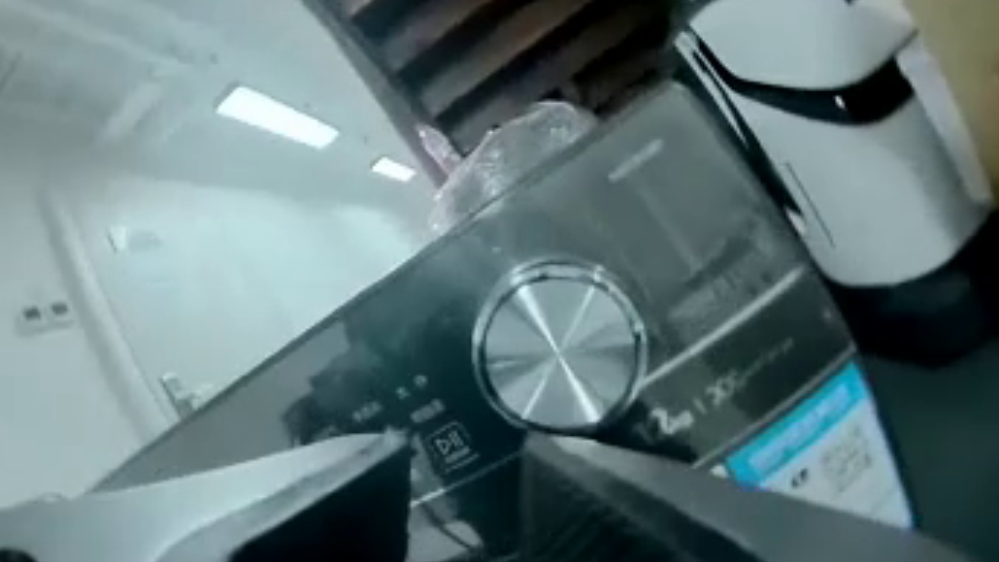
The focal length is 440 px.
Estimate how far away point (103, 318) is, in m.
1.348
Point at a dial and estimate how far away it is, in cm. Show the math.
Location: (557, 347)
Edges: (473, 347), (648, 347)
Size in the image = 648 - 473 = 175 px
True size ~ 6.4 cm
Distance from the camera = focal length * true size / size in the image = 440 * 6.4 / 175 = 16.1 cm
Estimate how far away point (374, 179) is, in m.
5.027
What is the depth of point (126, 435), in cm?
117.4
